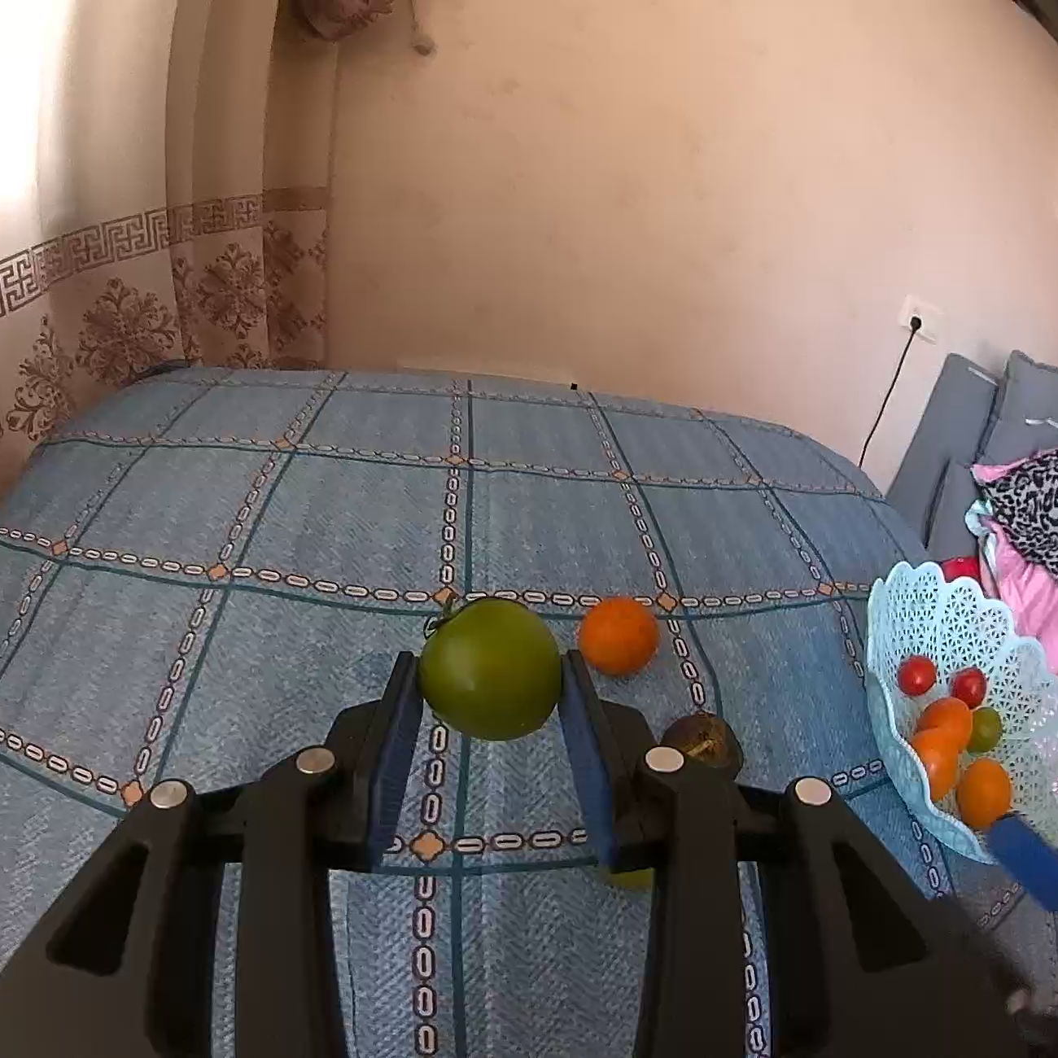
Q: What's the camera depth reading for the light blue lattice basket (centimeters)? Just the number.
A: 24.2
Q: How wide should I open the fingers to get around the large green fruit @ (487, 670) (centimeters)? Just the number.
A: 3.4
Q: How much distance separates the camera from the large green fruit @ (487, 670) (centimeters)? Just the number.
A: 10.8
